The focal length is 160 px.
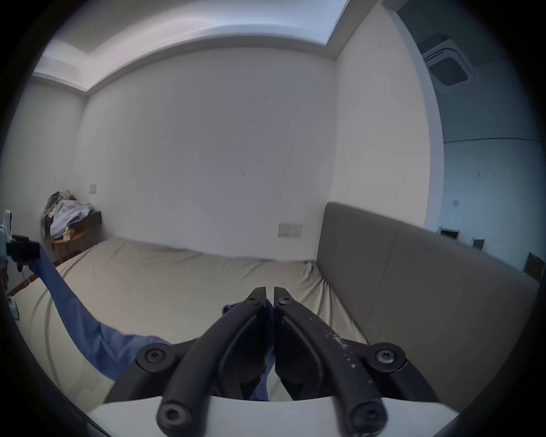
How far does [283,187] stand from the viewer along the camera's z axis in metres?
1.16

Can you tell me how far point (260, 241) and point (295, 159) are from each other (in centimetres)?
66.9

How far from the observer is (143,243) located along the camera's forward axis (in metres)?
1.15

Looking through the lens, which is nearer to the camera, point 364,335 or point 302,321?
point 302,321

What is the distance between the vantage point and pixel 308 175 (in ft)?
3.77

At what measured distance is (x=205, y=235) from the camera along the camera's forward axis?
1.20 meters

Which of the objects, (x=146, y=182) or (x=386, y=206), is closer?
(x=386, y=206)

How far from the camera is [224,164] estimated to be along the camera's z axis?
110.0 cm

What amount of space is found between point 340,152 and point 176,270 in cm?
138.8

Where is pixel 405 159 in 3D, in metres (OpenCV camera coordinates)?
(0.512, -0.229, 0.456)

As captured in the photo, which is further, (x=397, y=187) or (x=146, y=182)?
(x=146, y=182)

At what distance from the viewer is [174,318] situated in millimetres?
529

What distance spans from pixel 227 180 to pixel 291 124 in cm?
63.6

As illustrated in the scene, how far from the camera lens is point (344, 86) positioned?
2.912ft

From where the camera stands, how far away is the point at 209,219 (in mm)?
1172

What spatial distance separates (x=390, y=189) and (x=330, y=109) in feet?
2.95

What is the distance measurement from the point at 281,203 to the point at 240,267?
547mm

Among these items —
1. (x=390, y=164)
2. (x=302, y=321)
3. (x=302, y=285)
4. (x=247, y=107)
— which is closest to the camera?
(x=302, y=321)

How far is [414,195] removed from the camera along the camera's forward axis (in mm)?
426

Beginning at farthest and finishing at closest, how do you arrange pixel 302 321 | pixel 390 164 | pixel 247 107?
pixel 247 107 > pixel 390 164 > pixel 302 321

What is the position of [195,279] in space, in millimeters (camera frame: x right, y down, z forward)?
(-463, 361, 852)

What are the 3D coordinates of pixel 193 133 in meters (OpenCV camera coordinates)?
(-0.616, -0.656, 1.033)

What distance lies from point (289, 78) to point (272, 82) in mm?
145
